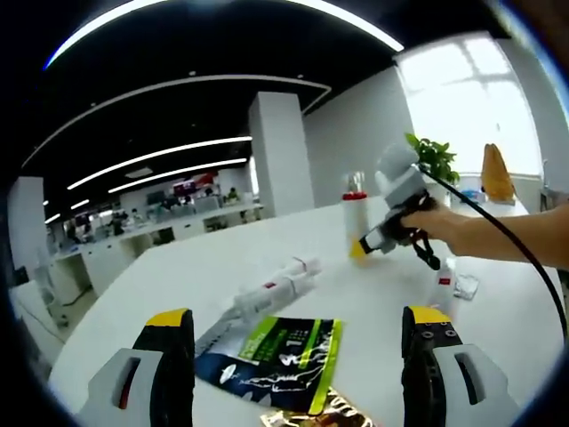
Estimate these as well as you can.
Identify whichever of the tubes at column 267, row 294 and the plant at column 435, row 160 lies farther from the camera.
The plant
Tell me how far into the scene point column 421, row 211 sits, measured from the camera.
Roughly 7.9 in
For this image, determine the depth of the packet at column 281, row 351.
Roughly 6.1 in
